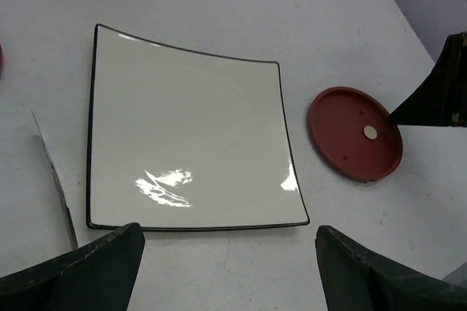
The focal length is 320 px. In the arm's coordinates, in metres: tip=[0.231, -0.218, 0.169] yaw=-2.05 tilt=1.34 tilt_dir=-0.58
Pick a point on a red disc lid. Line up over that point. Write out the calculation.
Red disc lid: at (355, 138)
Spot straight below the gripper: (163, 283)
Offset right in the image ≈ 0.236 m
Offset up in the image ≈ 0.208 m
Image right, in the arm's axes = (cos(yaw), sin(yaw)) = (cos(-2.05), sin(-2.05)) = (-0.461, -0.887)
Image up, in the arm's axes = (-sin(yaw), cos(yaw)) = (0.887, -0.461)
Move = offset right · image right + offset up · image up = 0.236 · (-0.461, -0.887) + 0.208 · (0.887, -0.461) = (0.076, -0.305) m
New position = tip + move = (0.231, -0.218) + (0.076, -0.305) = (0.307, -0.523) m
Distance to move = √(0.076² + (-0.305)²) = 0.314 m
Lined up before the move (within 0.02 m)? 0.314 ≥ 0.02, so no
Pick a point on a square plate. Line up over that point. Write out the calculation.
Square plate: at (190, 155)
Spot straight below the gripper: (163, 283)
Offset right in the image ≈ 0.010 m
Offset up in the image ≈ 0.126 m
Image right, in the arm's axes = (cos(yaw), sin(yaw)) = (cos(-2.05), sin(-2.05)) = (-0.461, -0.887)
Image up, in the arm's axes = (-sin(yaw), cos(yaw)) = (0.887, -0.461)
Move = offset right · image right + offset up · image up = 0.010 · (-0.461, -0.887) + 0.126 · (0.887, -0.461) = (0.107, -0.067) m
New position = tip + move = (0.231, -0.218) + (0.107, -0.067) = (0.338, -0.285) m
Distance to move = √(0.107² + (-0.067)²) = 0.126 m
Lined up before the move (within 0.02 m)? 0.126 ≥ 0.02, so no
